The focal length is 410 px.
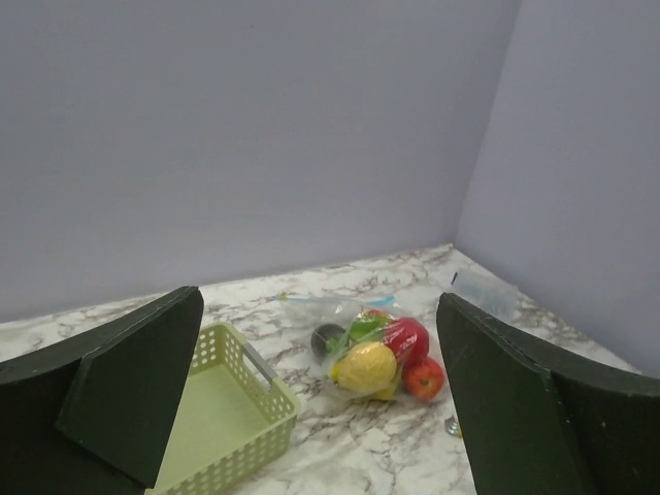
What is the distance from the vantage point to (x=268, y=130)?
0.759m

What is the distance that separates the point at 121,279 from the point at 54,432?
77.4cm

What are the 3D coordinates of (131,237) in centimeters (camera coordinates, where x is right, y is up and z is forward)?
(-36.7, 2.7, 73.3)

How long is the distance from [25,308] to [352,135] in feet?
2.273

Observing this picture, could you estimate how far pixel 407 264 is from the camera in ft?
3.404

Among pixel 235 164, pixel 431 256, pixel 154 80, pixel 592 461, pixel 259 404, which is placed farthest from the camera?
pixel 431 256

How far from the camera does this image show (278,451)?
51.8cm

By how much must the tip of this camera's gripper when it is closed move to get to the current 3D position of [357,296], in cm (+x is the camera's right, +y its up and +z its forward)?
(6.0, -7.7, 73.5)

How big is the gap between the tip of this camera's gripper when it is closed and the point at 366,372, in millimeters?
450

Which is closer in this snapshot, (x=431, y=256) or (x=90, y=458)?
(x=90, y=458)

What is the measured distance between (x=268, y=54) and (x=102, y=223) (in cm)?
41.0

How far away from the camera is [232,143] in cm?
73.9

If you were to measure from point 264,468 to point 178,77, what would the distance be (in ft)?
1.948

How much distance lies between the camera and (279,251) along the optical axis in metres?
0.908

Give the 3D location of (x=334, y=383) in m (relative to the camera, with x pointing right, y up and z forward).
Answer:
(0.003, -0.190, 0.586)

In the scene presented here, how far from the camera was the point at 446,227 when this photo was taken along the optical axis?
3.778ft

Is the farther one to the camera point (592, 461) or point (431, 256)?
point (431, 256)

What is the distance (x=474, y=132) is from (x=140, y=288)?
33.91 inches

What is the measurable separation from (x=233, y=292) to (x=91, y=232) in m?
0.283

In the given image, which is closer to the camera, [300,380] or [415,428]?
[415,428]

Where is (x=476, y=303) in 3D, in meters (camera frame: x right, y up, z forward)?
(0.308, -0.109, 0.860)

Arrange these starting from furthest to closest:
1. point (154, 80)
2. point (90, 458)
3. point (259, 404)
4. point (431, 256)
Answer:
1. point (431, 256)
2. point (154, 80)
3. point (259, 404)
4. point (90, 458)

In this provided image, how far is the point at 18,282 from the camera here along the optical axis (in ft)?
2.214

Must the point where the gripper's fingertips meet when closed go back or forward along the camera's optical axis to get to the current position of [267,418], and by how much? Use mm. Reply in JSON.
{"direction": "forward", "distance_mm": 419}

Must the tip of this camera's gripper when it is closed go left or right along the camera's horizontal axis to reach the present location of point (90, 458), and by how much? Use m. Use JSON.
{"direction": "left", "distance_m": 0.044}

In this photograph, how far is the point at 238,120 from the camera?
0.723m

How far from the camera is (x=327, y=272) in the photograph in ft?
3.144
